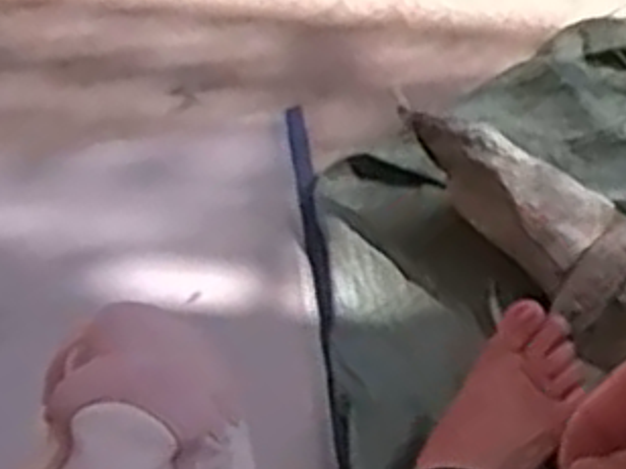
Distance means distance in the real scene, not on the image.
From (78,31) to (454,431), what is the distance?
1.739ft

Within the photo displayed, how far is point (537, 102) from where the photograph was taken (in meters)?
1.093

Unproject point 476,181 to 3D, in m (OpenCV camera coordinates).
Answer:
(0.125, -0.041, 0.959)

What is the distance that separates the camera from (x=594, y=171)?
1080 mm

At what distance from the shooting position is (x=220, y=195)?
1075 mm

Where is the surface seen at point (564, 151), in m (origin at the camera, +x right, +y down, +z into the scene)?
(0.218, -0.072, 1.081)

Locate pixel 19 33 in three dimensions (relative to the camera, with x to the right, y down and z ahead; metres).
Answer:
(-0.266, -0.184, 1.160)

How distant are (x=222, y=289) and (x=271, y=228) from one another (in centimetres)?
6.6

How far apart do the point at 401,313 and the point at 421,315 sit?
0.016 metres

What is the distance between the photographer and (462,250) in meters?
1.048

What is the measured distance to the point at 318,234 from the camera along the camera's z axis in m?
1.039

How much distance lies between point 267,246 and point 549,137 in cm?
26.2

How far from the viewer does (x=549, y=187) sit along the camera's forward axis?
0.938 metres

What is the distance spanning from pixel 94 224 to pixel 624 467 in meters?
0.821

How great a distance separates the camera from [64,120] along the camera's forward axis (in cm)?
111.2

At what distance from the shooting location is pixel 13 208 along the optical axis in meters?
1.067

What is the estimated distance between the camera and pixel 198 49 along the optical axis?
1.156m
